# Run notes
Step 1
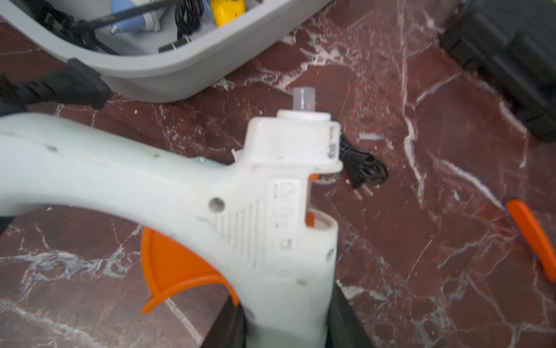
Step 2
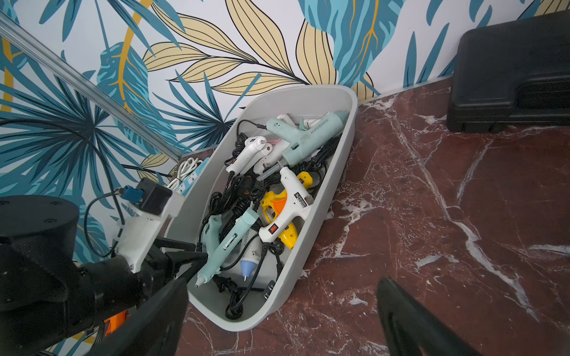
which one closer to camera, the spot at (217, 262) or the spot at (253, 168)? the spot at (217, 262)
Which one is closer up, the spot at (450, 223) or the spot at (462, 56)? the spot at (450, 223)
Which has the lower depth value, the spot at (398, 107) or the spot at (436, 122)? the spot at (436, 122)
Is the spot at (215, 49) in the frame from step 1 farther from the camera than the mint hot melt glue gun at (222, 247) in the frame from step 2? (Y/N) N
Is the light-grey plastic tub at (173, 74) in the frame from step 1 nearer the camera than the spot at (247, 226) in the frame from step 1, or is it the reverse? the spot at (247, 226) in the frame from step 1
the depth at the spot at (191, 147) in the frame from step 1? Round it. 24 cm
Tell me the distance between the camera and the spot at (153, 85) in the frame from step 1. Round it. 18 cm
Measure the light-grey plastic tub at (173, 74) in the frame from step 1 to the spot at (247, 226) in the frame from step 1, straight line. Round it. 15 cm
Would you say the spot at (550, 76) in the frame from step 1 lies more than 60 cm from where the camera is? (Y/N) N
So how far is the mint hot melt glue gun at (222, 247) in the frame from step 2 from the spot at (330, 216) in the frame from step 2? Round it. 21 cm
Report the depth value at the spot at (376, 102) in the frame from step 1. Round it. 31 cm
